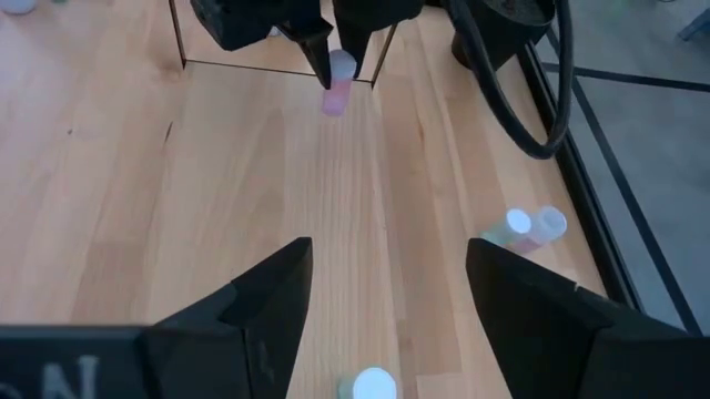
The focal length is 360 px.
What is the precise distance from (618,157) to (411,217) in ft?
6.643

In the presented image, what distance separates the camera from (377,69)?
0.479 meters

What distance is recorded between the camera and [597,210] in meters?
0.443

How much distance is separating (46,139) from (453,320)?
43.1cm

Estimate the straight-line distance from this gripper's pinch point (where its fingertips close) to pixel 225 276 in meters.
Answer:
0.205

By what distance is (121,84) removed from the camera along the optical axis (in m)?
0.387

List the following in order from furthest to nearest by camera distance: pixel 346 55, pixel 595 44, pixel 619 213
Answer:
pixel 595 44, pixel 619 213, pixel 346 55

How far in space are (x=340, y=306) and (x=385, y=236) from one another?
0.247ft

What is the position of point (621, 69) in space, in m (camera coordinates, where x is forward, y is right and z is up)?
(2.292, 1.732, 0.833)

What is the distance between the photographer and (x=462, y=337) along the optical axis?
1.119 feet

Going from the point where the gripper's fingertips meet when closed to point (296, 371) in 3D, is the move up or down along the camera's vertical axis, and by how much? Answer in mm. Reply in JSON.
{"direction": "down", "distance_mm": 107}

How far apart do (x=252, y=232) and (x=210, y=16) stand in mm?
162

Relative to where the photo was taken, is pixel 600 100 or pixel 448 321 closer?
pixel 448 321

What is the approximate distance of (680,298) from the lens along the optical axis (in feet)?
5.061

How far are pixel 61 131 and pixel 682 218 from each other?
2425 mm

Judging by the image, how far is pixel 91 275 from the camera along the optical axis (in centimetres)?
29.5

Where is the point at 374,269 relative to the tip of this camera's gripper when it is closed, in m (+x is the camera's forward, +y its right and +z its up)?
(0.196, 0.006, -0.043)

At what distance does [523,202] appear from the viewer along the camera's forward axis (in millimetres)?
438

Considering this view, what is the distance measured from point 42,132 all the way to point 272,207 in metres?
0.244

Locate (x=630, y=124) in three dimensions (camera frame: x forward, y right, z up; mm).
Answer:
(2045, 1597, 422)

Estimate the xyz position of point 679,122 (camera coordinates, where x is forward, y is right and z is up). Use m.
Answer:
(2.166, 1.991, 0.460)

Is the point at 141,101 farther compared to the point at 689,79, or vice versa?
the point at 689,79

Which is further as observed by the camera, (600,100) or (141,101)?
(600,100)

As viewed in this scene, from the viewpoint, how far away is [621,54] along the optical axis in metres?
2.366

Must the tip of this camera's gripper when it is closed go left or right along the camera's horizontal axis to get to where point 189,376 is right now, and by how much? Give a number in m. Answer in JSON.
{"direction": "left", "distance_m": 0.031}

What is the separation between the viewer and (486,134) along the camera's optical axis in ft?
1.569

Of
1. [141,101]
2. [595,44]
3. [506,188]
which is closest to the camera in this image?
[141,101]
